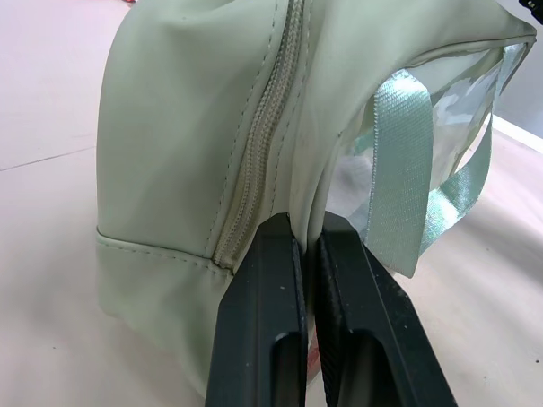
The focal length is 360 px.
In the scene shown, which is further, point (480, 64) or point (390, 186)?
point (480, 64)

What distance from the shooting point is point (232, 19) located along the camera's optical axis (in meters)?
0.093

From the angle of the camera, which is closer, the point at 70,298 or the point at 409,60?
the point at 409,60

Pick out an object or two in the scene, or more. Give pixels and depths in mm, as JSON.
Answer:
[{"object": "green strap handle", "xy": [402, 158], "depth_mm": 110}, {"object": "top zipper", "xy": [263, 140], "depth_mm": 99}]

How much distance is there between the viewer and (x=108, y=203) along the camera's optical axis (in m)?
0.125

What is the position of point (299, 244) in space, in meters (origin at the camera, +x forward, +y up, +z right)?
(0.080, -0.009, 0.006)

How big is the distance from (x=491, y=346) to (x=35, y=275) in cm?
26.3

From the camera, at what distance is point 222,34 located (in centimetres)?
9.4

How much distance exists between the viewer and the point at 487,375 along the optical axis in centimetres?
20.5

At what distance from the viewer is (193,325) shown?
12.6 cm

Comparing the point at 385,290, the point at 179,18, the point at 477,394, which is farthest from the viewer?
the point at 477,394

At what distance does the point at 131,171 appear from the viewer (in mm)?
117

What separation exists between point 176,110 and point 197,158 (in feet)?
0.051

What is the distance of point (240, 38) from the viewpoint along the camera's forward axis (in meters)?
0.092

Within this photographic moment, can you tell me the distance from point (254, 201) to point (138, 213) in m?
0.043

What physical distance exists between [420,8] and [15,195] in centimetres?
22.0

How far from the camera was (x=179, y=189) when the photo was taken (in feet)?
0.371

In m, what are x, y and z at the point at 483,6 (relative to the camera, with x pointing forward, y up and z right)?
(0.108, 0.060, 0.065)
